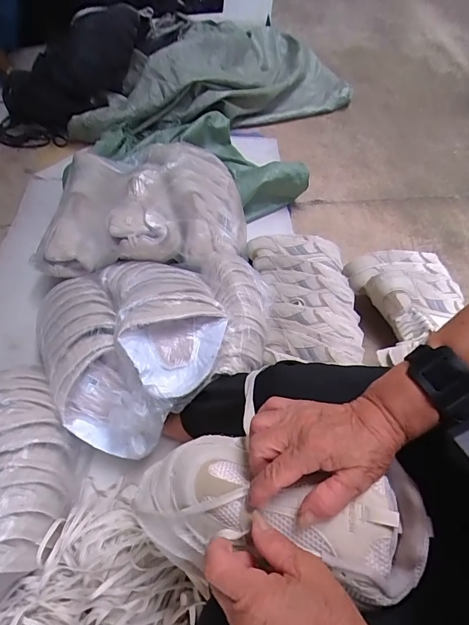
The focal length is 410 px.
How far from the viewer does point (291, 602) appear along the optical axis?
254 millimetres

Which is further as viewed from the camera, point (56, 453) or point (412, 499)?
point (56, 453)

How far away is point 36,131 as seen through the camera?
1450 mm

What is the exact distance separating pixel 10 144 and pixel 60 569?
1.37 metres

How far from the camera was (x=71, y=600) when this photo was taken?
57.3 cm

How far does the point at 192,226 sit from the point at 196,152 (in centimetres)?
25.2

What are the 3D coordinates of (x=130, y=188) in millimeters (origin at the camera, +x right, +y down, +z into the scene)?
(-230, -273, 901)

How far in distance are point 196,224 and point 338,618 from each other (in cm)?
77.5

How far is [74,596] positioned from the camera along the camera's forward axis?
0.58m

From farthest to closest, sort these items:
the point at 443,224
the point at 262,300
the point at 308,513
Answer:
1. the point at 443,224
2. the point at 262,300
3. the point at 308,513

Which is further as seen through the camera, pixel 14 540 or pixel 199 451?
pixel 14 540

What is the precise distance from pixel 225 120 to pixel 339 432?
1.27 meters

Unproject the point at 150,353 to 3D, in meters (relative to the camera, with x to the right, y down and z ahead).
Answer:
(-0.142, 0.069, 0.692)

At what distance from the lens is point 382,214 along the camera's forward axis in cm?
121.4

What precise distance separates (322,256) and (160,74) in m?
0.92

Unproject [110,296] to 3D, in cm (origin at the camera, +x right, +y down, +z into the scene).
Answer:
(-24.8, -3.2, 81.4)

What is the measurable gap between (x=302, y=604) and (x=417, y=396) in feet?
0.54

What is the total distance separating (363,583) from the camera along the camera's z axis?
0.29m

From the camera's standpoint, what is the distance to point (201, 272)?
0.87 m

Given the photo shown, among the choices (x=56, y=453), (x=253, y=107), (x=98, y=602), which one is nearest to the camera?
(x=98, y=602)

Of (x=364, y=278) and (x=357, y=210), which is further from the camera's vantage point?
(x=357, y=210)

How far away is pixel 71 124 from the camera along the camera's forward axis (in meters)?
1.35

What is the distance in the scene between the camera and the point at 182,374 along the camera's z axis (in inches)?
26.97
